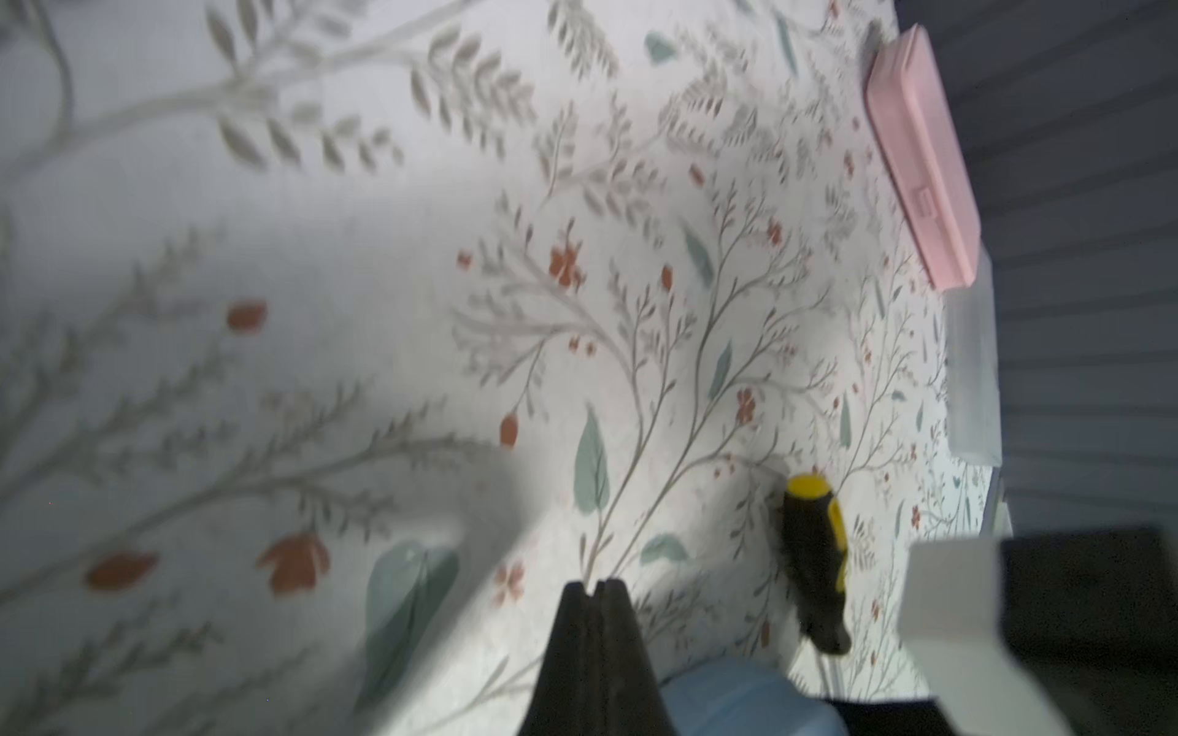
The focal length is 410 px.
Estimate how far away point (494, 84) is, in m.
0.118
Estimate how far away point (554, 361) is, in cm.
12.3
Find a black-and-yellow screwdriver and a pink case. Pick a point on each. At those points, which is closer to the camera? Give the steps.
Black-and-yellow screwdriver: pixel (816, 561), depth ≈ 17.8 cm
Pink case: pixel (920, 153), depth ≈ 31.0 cm
Depths: 17.8 < 31.0
Closer: black-and-yellow screwdriver
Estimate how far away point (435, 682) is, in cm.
9.6
